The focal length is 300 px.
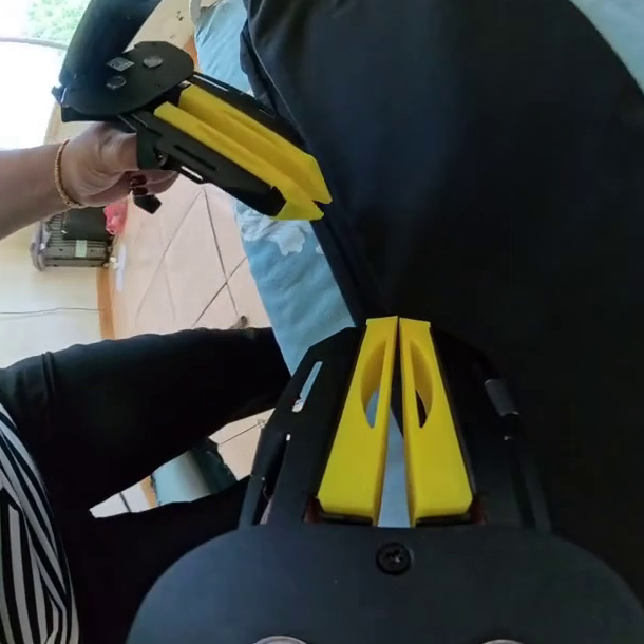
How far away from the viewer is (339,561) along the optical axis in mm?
43

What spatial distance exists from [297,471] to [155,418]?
1.009 feet

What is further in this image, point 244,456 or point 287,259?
point 244,456

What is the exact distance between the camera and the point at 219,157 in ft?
0.43

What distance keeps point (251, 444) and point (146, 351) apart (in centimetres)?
97.6

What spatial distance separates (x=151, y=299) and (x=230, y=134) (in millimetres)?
2166

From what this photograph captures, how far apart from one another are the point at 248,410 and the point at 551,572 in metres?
0.43

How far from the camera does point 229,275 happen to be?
3.926 ft

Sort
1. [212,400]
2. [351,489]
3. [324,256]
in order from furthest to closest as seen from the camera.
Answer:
[212,400]
[324,256]
[351,489]

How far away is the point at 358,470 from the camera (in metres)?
0.07

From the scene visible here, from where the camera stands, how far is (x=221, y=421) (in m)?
0.39

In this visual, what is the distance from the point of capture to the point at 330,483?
0.210 feet

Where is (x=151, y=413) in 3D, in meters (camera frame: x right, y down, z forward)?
(-0.193, 0.096, 0.300)

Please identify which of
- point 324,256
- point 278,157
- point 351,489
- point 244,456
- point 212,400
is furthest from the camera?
point 244,456

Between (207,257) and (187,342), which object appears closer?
(187,342)

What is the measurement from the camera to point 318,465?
0.07 m

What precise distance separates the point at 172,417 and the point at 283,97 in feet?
1.16

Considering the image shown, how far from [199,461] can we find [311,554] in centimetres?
44.9

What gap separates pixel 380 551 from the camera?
44mm

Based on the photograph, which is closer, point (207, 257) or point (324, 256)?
point (324, 256)

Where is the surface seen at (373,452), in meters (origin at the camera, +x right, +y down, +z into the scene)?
(0.012, 0.032, 0.069)

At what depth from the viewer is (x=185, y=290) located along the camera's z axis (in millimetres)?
1526

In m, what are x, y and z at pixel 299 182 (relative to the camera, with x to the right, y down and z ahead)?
(-0.014, -0.071, 0.145)
